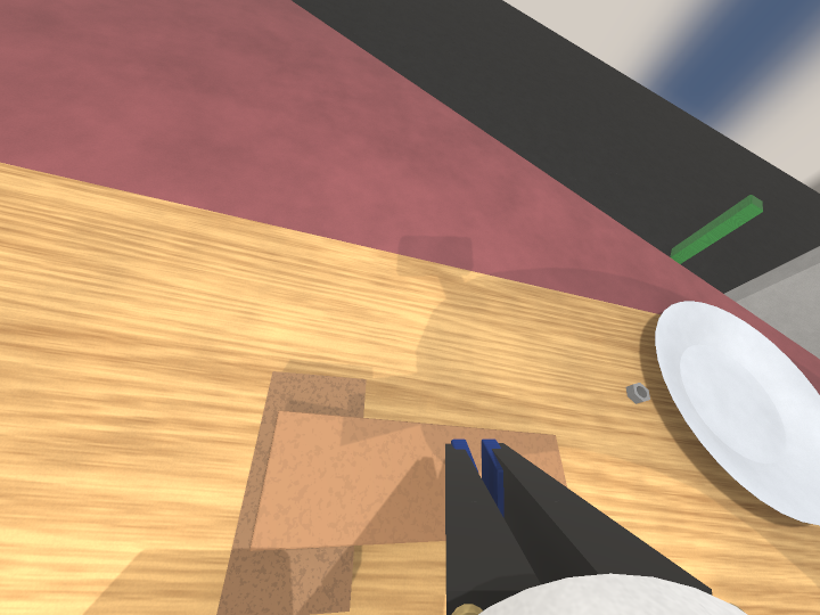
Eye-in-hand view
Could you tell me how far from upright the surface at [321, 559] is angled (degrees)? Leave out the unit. 90
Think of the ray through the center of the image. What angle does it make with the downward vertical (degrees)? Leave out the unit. 34
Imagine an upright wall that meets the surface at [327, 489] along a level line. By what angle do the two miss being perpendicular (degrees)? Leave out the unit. 8
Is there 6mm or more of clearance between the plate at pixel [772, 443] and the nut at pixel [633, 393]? yes
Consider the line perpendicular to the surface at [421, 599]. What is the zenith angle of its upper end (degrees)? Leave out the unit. 0
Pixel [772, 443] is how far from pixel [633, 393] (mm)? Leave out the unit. 124
